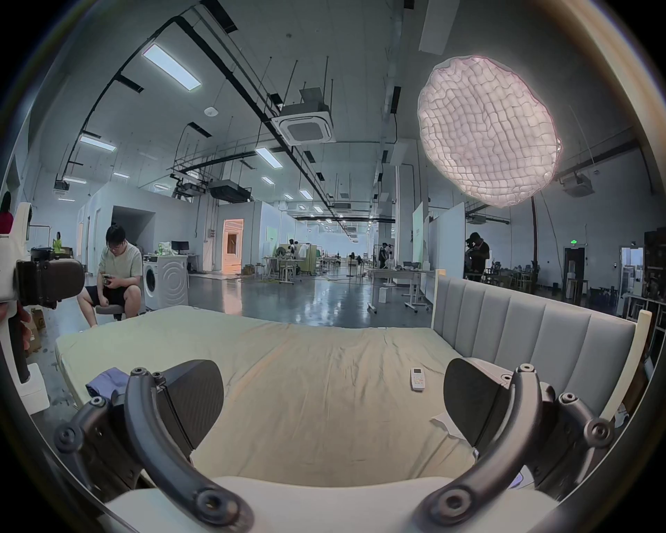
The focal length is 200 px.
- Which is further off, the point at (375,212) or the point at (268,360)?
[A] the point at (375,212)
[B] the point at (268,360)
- [A]
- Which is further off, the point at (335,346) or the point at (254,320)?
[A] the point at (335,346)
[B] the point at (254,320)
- [B]
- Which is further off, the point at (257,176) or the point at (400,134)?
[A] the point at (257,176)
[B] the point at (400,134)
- [A]
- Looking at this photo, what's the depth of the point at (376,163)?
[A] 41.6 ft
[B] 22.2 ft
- [B]
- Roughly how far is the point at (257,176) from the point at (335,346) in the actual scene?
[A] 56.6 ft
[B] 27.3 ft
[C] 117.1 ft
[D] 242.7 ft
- [B]
